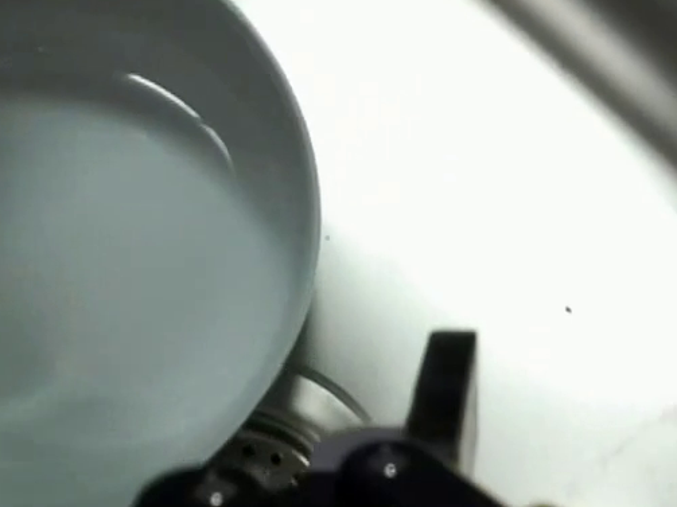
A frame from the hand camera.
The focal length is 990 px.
| distance camera to point [673, 383] (cm) | 32.5 |
| point [339, 93] distance from lens (cm) | 36.2 |
| point [533, 230] range from camera (cm) | 34.3 |
| true distance point [59, 406] to point [494, 11] (cm) | 20.1 |
| point [362, 223] distance from lens (cm) | 35.1 |
| Euclidean point [362, 223]–point [673, 383] (cm) | 12.2 |
